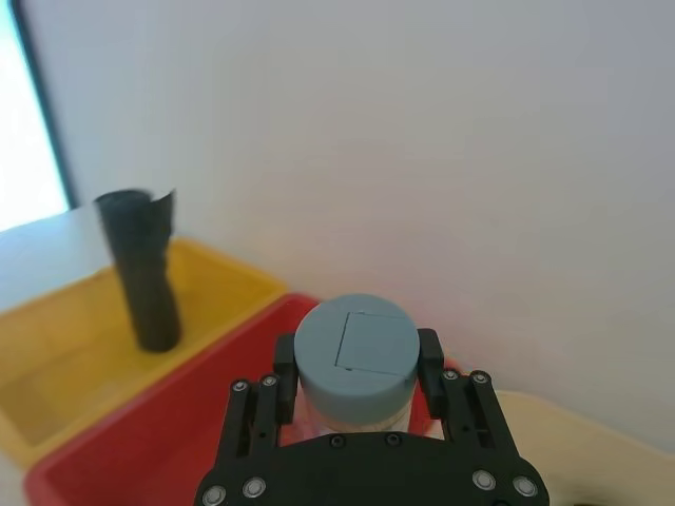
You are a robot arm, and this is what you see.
| the spot at pixel (118, 59) range from camera | 554 millimeters |
| the spot at pixel (182, 318) distance to camera | 463 millimeters |
| far object the spot at pixel (640, 368) vs the spot at pixel (156, 225) | the spot at pixel (156, 225) |
| spatial distance the spot at pixel (640, 368) to the spot at pixel (624, 281) | 70 millimeters |
